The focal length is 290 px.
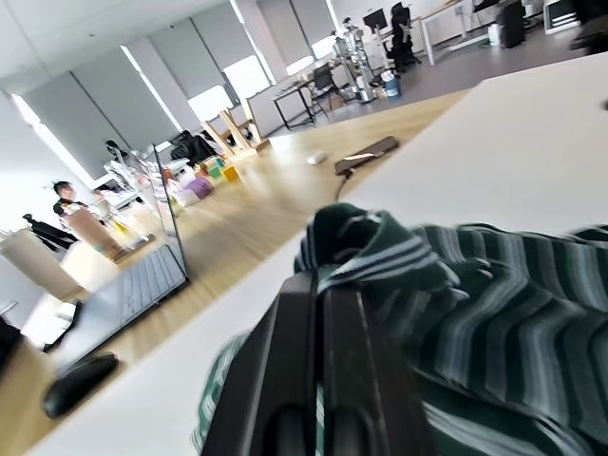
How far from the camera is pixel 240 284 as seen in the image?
1.278 feet

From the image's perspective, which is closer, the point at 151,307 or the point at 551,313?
the point at 551,313

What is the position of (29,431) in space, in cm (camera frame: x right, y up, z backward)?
(-35.6, -23.4, -35.4)

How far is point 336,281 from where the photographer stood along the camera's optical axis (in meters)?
0.081

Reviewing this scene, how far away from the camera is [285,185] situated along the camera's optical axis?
2.142ft

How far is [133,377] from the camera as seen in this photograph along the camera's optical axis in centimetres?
33.6

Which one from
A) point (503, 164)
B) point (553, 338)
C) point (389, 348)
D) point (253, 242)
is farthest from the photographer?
point (253, 242)

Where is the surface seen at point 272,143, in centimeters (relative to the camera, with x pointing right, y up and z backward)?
(-14.0, 37.9, -105.2)

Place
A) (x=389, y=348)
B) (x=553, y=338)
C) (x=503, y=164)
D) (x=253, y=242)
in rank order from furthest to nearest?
(x=253, y=242) → (x=503, y=164) → (x=553, y=338) → (x=389, y=348)

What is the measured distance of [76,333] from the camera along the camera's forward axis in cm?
51.3

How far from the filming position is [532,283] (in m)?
0.178

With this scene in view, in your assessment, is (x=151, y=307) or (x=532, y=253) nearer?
(x=532, y=253)

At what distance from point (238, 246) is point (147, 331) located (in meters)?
0.187

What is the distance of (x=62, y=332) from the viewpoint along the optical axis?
0.537 m

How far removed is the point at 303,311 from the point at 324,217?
0.040 meters

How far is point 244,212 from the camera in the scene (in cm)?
63.1

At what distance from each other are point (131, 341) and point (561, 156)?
58.8 cm

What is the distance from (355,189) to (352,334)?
412 millimetres

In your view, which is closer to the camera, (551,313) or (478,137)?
(551,313)

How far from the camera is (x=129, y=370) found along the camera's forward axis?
35.2 cm

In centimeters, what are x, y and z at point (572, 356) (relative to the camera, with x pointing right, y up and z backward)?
(12.9, -5.4, -14.0)

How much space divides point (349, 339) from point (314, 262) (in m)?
0.039

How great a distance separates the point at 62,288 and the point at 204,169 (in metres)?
0.589
